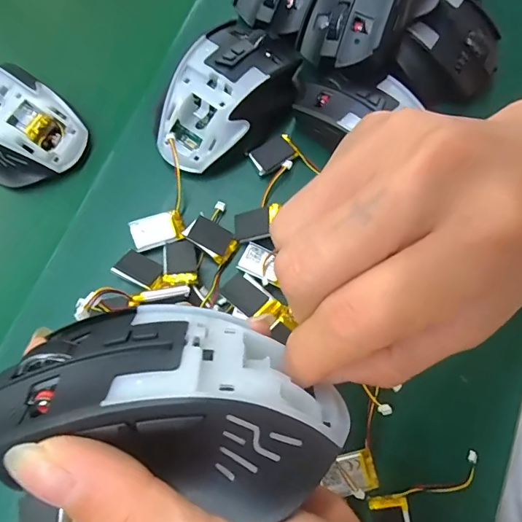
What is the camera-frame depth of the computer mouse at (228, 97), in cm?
28.3
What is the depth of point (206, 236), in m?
0.26
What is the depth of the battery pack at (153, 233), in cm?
26.9
